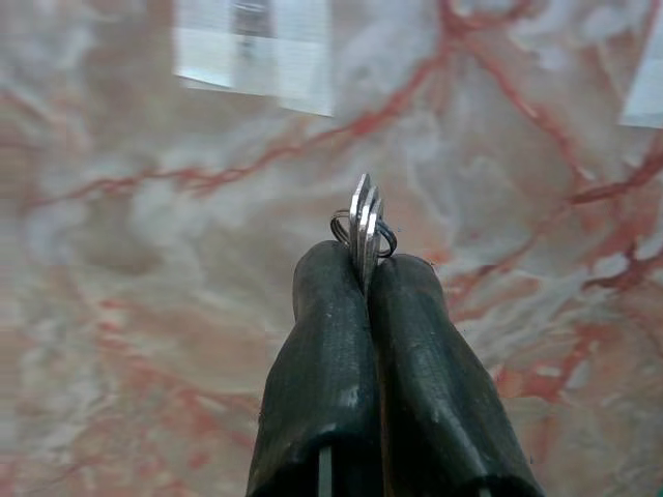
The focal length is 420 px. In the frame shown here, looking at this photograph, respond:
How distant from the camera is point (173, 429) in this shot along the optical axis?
1.344 feet

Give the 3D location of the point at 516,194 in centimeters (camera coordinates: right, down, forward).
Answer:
(13.5, -3.8, 30.7)

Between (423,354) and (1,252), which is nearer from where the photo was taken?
(423,354)

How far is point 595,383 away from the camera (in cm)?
40.2

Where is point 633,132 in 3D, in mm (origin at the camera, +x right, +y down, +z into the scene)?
(209, -80, 289)

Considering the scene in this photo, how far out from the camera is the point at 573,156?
296mm

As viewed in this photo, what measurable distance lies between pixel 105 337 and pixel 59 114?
18.4cm

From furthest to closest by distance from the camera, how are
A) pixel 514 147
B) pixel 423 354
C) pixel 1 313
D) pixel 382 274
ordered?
pixel 1 313 → pixel 514 147 → pixel 382 274 → pixel 423 354

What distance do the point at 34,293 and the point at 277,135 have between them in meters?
0.237

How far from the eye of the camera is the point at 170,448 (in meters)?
0.423

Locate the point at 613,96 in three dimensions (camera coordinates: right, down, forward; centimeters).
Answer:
(18.8, -10.0, 27.7)

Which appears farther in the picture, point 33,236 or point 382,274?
point 33,236

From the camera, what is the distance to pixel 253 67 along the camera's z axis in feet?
0.859

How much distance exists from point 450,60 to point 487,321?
0.215 meters

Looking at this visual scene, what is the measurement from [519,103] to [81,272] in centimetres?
34.5

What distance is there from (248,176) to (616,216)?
0.921ft

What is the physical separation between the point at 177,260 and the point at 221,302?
4.9 cm

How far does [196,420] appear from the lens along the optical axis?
1.329ft

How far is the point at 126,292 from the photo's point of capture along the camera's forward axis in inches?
13.21

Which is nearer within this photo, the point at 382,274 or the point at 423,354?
the point at 423,354

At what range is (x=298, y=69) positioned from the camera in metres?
0.263

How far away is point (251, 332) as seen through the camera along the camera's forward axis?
1.173 feet

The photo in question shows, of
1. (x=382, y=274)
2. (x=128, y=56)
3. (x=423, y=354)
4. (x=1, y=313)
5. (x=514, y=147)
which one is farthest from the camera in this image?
(x=1, y=313)
